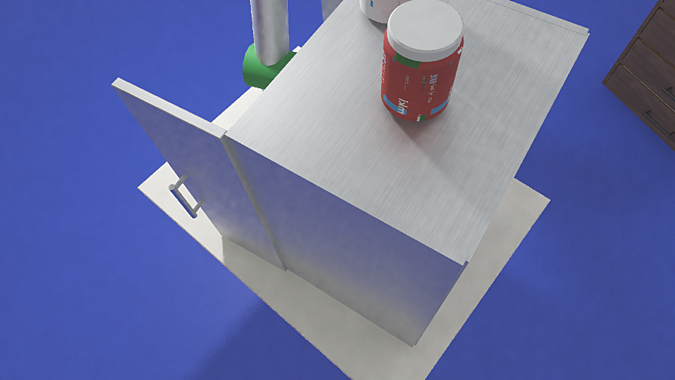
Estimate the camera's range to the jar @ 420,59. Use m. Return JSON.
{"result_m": 0.43}
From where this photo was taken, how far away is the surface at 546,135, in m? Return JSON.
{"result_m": 1.89}
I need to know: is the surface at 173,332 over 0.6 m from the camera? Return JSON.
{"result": true}
